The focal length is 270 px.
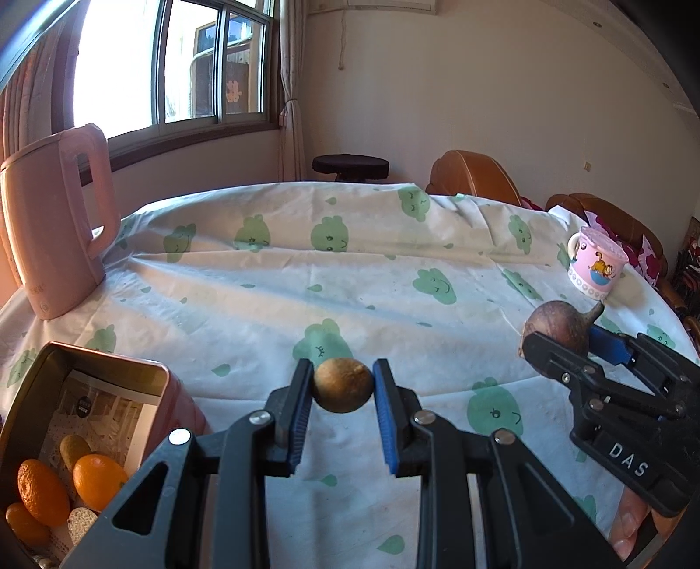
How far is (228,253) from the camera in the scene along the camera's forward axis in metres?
0.276

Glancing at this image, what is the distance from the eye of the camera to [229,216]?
0.296 m

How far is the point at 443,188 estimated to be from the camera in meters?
1.511

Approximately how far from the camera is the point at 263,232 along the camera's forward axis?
0.298 meters

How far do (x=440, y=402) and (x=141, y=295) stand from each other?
0.296 m

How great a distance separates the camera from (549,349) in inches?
4.17

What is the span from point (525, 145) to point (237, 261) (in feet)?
8.518

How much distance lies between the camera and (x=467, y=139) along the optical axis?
5.958 ft

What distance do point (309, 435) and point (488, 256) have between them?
312mm

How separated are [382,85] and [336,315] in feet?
7.817

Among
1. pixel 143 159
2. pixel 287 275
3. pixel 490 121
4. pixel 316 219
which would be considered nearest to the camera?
pixel 287 275

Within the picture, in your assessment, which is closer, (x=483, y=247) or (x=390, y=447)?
(x=390, y=447)

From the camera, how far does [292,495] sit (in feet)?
0.358

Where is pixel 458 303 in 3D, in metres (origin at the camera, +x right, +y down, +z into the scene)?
(0.112, 0.004, 0.243)

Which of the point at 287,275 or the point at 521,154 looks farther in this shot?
the point at 521,154

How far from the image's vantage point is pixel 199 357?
0.580 ft

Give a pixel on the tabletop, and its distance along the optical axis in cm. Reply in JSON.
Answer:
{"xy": [350, 280], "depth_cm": 26.3}

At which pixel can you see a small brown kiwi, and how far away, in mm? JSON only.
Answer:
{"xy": [343, 391], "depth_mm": 101}

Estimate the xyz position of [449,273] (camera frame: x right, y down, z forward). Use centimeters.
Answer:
(12.2, -2.9, 28.7)
